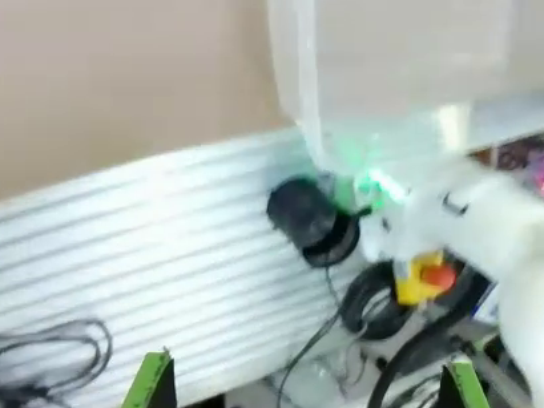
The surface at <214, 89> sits 0.38 meters from the camera.
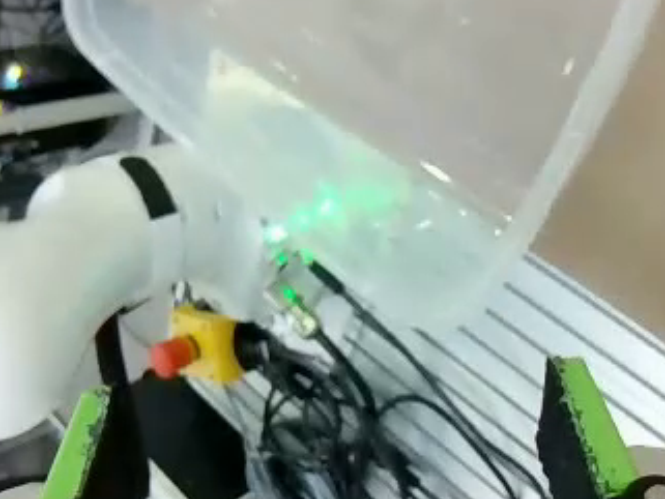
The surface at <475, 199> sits 0.43 meters from the camera.
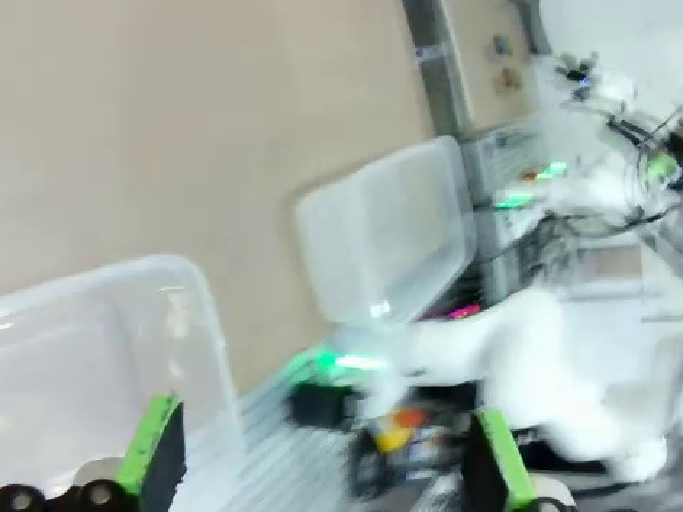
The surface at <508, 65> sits 2.37 meters from the camera.
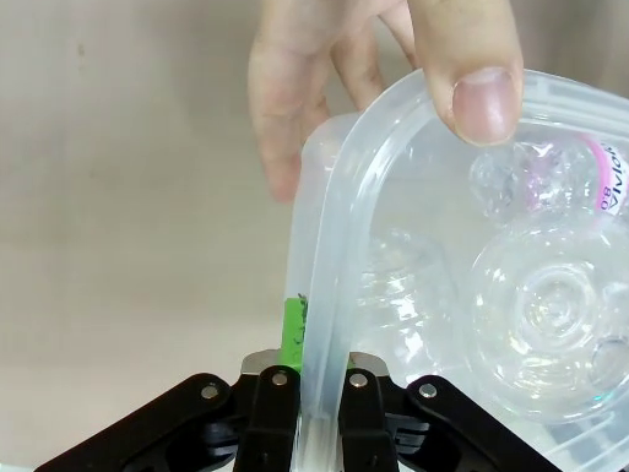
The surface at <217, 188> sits 0.33 meters from the camera.
